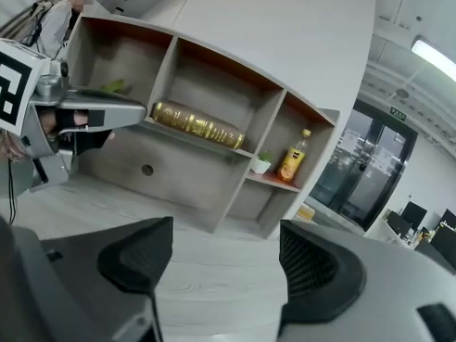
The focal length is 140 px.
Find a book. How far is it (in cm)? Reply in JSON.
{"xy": [198, 125], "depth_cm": 31.3}
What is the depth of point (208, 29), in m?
0.37
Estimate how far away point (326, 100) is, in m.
0.51
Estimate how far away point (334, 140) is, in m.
0.52
